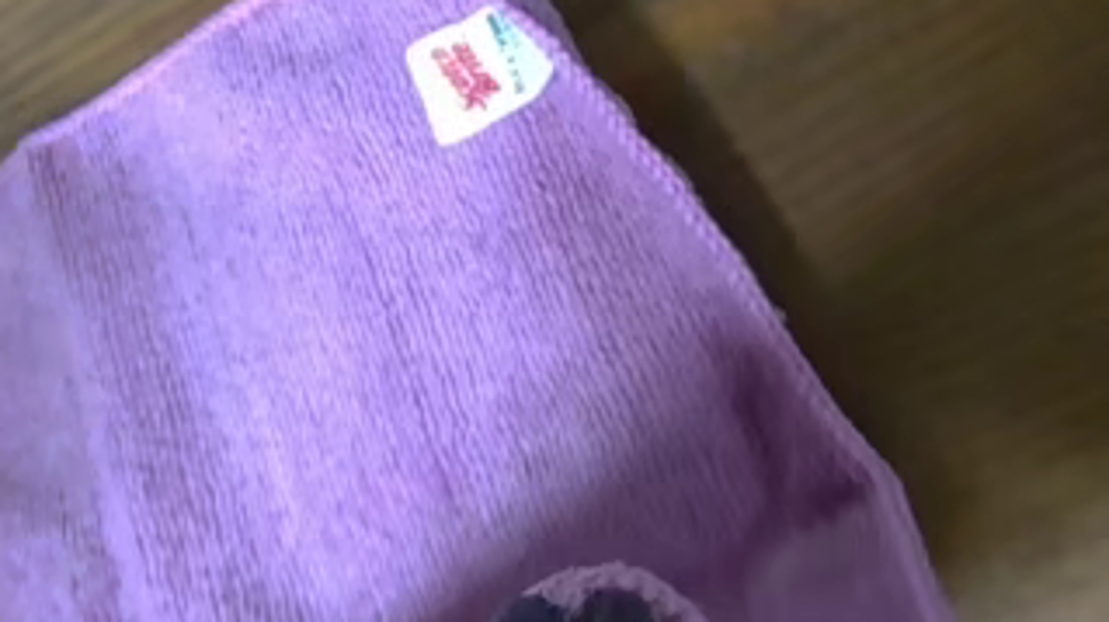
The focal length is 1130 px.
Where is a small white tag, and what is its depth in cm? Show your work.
Position in the image: (478, 64)
Edge pixels: (421, 99), (533, 43)
Size in pixels = √((533 − 421)² + (99 − 43)²) = 125 px
Actual size ≈ 2.4 cm
Distance from the camera = focal length × actual size ÷ size in pixels = 1130 × 2.4 ÷ 125 = 21.7 cm
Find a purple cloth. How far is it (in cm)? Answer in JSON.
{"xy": [307, 377], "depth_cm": 21.6}
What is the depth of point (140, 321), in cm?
23.4
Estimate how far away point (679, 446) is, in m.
0.183
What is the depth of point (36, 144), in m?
0.249
